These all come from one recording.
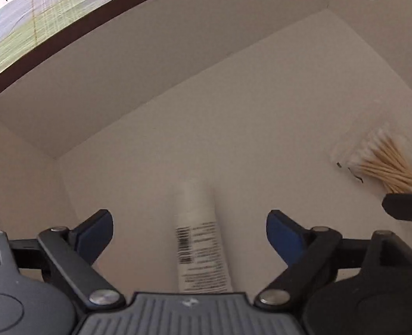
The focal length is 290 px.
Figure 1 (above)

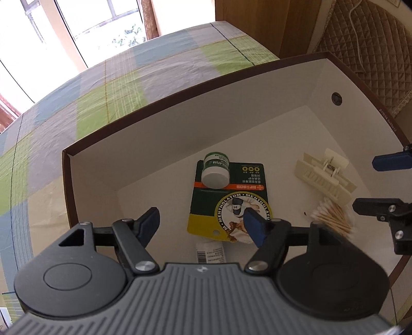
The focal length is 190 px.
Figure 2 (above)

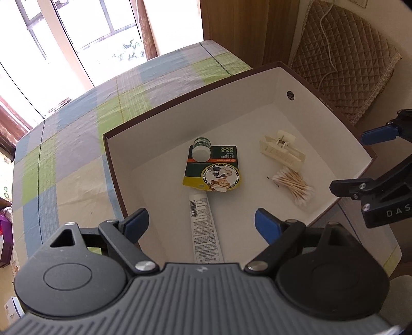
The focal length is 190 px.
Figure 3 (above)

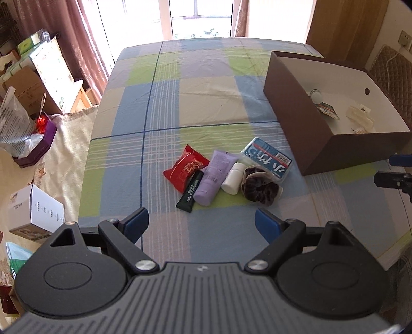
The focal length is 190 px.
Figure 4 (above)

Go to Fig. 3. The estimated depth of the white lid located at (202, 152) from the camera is 12.8 in.
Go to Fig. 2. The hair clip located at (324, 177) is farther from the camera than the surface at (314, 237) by 4.4 in.
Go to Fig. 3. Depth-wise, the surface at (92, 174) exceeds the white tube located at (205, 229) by 3.3 in.
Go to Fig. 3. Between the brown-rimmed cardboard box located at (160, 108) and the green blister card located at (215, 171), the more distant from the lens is the green blister card.
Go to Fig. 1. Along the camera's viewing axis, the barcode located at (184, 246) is 7.6 in out.
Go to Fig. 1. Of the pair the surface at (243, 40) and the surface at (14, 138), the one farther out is the surface at (243, 40).
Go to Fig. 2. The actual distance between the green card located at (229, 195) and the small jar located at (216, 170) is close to 1.4 in.
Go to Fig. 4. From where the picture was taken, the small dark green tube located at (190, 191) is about 11.7 in away.
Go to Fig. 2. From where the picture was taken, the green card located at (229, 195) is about 8.7 in away.
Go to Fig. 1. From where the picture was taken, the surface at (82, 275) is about 2.8 in away.
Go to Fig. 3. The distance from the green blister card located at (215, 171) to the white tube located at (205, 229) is 3.8 in.
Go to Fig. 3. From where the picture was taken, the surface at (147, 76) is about 19.7 in away.
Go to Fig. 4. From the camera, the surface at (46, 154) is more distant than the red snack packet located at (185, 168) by 15.5 in.
